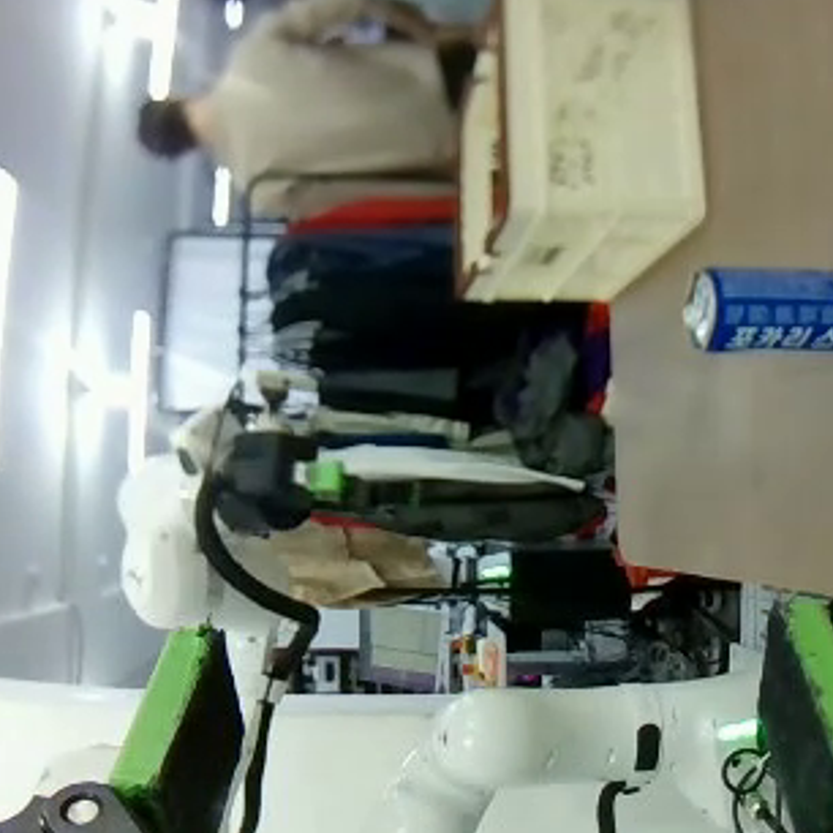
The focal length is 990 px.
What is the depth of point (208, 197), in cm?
450.0
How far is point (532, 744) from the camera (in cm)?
88.6
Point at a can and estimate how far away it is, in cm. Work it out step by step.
Pixel: (796, 311)
Opposite edges: (792, 270), (792, 352)
Apparent span = 352 - 270 = 82 px
Real span ≈ 5.1 cm
Depth = focal length · real span / apparent span = 990 · 5.1 / 82 = 61.6 cm
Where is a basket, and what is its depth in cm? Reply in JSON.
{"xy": [594, 140], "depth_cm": 91.4}
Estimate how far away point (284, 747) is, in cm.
162.8
